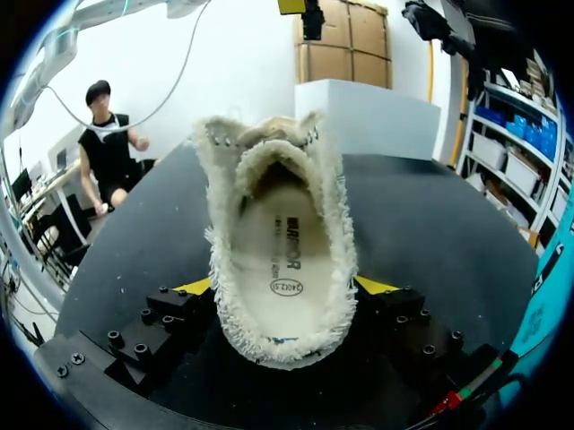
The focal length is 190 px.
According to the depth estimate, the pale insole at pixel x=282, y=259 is 11.1 centimetres from the camera.
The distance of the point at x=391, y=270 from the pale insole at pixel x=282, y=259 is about 8.8 centimetres.
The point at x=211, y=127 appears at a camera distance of 11.0 centimetres.
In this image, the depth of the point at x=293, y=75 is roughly 119.4 centimetres.
